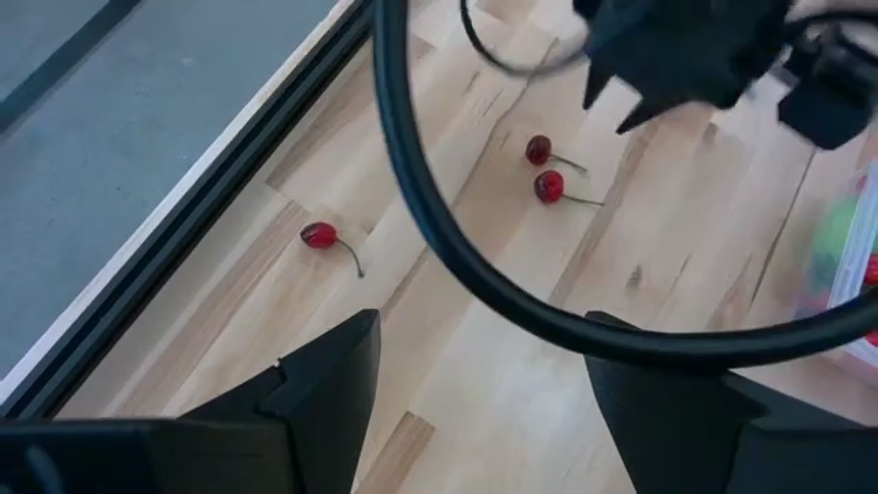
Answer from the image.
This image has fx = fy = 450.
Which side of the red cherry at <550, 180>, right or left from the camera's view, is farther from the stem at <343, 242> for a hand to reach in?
right
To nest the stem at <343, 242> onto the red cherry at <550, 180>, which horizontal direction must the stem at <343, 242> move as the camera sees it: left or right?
right
